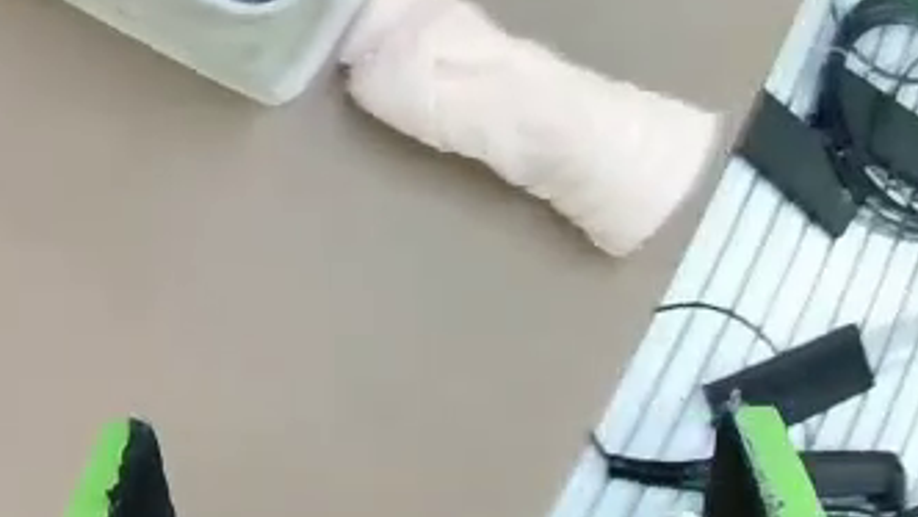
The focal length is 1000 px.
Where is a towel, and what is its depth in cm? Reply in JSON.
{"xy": [612, 150], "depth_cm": 57.1}
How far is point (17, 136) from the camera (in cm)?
60.9
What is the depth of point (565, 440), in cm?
61.0
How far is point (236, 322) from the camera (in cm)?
60.1
